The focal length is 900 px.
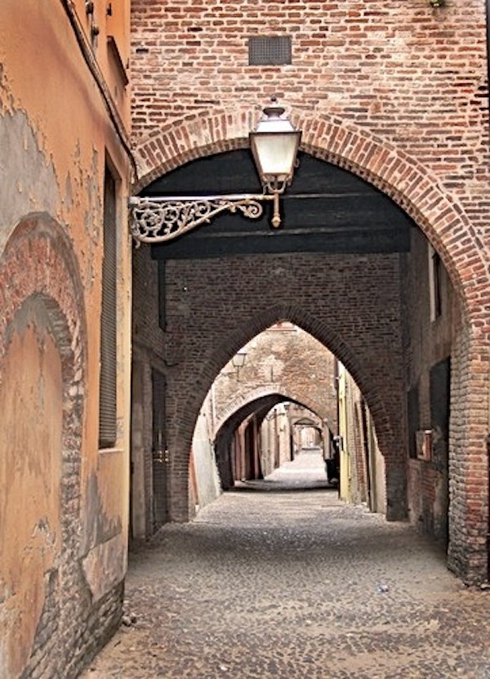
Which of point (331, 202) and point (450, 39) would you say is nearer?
point (450, 39)

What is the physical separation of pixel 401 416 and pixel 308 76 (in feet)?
25.6

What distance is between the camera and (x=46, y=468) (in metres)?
4.84

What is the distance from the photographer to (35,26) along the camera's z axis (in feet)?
14.2

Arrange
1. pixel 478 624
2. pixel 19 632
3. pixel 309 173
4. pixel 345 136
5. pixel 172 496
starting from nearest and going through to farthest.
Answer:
pixel 19 632 < pixel 478 624 < pixel 345 136 < pixel 309 173 < pixel 172 496

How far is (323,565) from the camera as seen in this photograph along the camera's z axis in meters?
10.1

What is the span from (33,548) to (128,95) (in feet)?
15.2

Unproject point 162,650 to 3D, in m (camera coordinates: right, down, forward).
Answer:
(-0.56, 2.13, 6.14)

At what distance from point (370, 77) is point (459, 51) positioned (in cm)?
89

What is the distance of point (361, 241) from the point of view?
14.2 meters

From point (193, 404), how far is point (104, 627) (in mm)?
9252

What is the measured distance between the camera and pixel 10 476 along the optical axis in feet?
13.8

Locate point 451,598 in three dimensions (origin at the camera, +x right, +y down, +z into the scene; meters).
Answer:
(1.78, 2.24, 7.76)

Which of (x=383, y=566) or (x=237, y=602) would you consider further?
(x=383, y=566)

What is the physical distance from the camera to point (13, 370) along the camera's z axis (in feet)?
14.2

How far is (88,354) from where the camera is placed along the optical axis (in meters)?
5.67

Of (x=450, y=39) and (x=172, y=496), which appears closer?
(x=450, y=39)

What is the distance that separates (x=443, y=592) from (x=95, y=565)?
3567 millimetres

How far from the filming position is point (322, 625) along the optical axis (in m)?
6.98

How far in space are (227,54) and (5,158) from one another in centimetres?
522

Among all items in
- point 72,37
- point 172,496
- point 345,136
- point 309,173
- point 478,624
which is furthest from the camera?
point 172,496

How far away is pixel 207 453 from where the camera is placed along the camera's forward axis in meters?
21.4

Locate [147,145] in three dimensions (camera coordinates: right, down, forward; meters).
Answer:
(-0.91, -1.81, 8.38)
